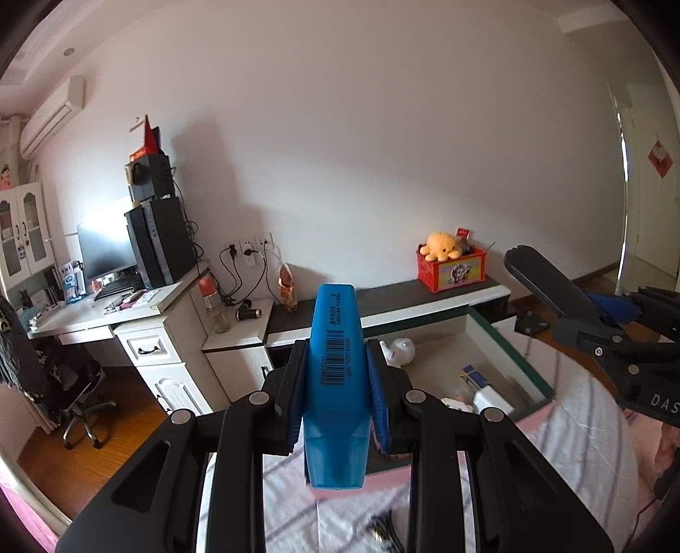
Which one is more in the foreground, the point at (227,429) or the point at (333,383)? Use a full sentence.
Between the point at (227,429) and the point at (333,383), the one closer to the camera is the point at (227,429).
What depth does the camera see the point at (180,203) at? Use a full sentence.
The point at (180,203) appears at a camera distance of 109.3 cm.
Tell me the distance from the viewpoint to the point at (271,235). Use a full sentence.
The camera sees the point at (271,235) at a depth of 126.9 cm.
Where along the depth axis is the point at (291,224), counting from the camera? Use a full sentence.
The camera sees the point at (291,224) at a depth of 126.1 cm.
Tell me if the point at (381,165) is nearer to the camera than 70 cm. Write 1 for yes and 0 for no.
0
